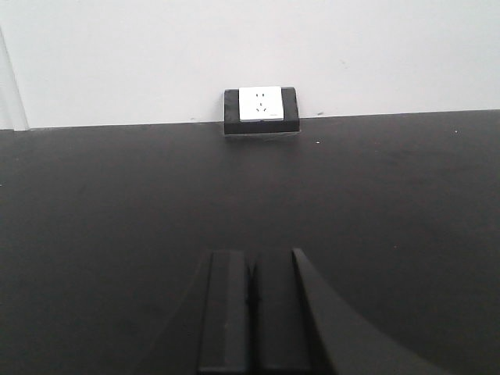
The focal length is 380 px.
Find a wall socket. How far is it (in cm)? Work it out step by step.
Pixel: (261, 103)
Endpoints: (239, 104), (282, 103)
Span in pixels = √((282 − 239)² + (104 − 103)²) = 43 px
Real span ≈ 8.5 cm
Depth = focal length × real span ÷ span in pixels = 380 × 8.5 ÷ 43 = 75.1 cm
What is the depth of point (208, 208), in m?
0.49
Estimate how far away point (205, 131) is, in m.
0.77
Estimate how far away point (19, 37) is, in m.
0.75
